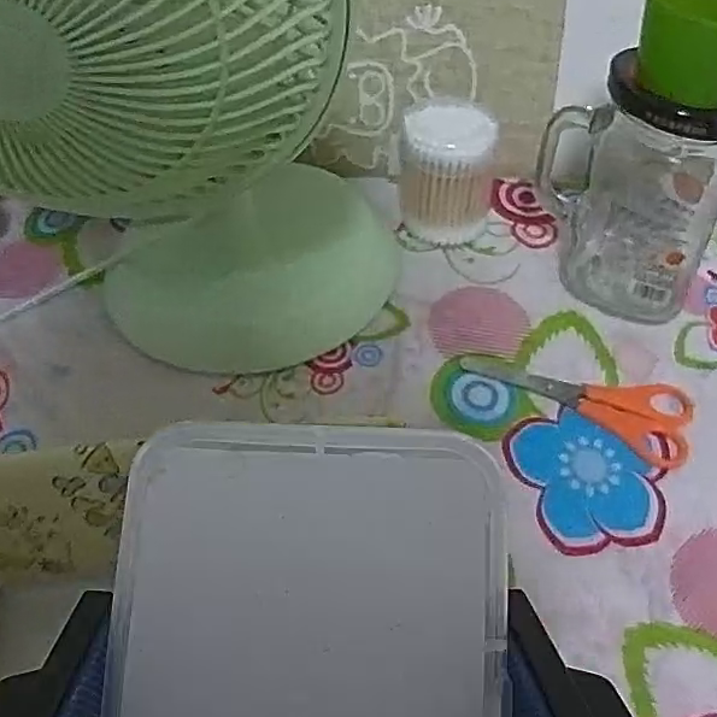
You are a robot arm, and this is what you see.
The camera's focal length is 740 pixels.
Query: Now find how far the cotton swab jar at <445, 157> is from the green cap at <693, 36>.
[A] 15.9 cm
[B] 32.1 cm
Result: A
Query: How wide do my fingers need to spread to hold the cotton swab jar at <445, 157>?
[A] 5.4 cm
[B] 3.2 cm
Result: A
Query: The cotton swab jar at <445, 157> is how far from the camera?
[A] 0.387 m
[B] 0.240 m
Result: A
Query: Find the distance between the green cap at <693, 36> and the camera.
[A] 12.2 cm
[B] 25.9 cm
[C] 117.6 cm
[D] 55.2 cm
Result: B
